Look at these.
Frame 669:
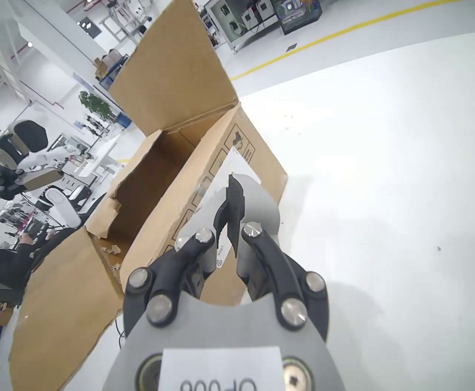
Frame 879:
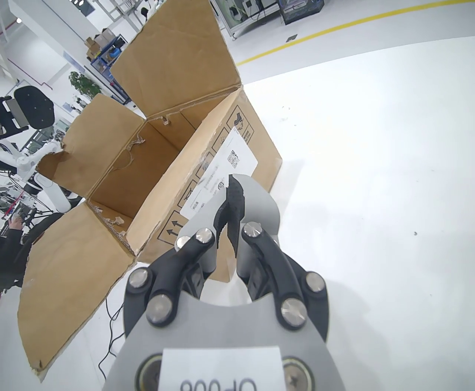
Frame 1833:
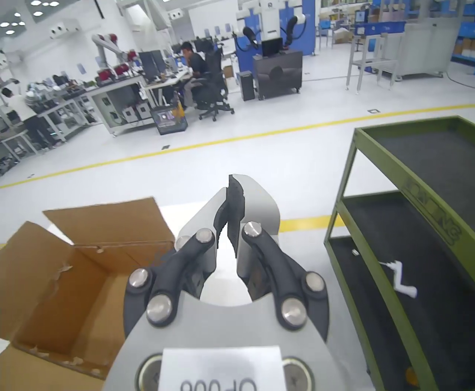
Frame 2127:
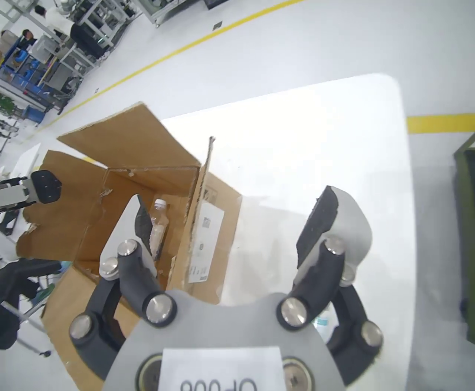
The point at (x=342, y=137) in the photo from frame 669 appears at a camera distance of 28.8 cm.
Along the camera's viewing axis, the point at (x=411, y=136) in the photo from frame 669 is 22.0 cm out.
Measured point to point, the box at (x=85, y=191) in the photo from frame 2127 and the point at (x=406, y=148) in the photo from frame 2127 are 66.3 cm apart.
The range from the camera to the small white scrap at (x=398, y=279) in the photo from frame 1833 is 50.4 cm.
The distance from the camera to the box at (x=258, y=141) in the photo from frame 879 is 26.5 cm.
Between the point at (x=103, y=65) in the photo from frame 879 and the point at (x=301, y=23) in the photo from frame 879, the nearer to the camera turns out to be the point at (x=301, y=23) in the photo from frame 879.
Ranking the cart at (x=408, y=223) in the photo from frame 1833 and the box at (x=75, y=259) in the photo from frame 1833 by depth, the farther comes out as the cart.
